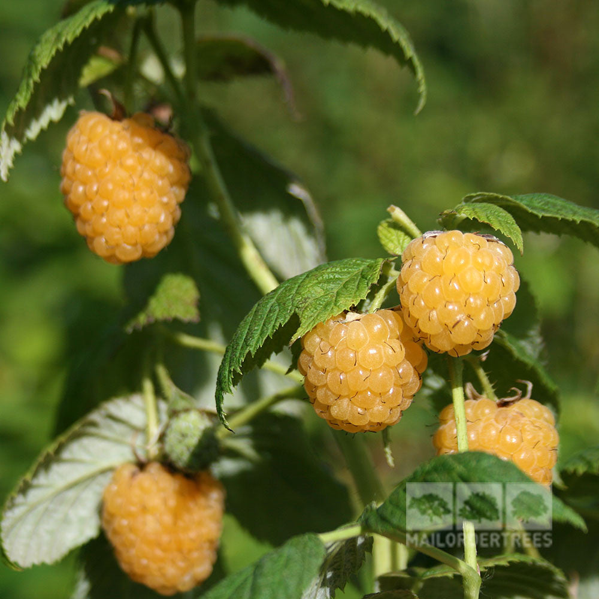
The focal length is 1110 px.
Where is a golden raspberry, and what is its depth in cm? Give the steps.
Location: (124, 185)
Endpoints: (105, 114), (138, 258)
Size in the image = √((138 − 105)² + (258 − 114)²) = 148 px
Actual size ≈ 2.6 cm
Distance from the camera = focal length × actual size ÷ size in the image = 1110 × 2.6 ÷ 148 = 19.5 cm
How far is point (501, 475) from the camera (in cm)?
14.1
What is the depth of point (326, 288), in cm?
16.4
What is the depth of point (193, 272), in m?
0.235
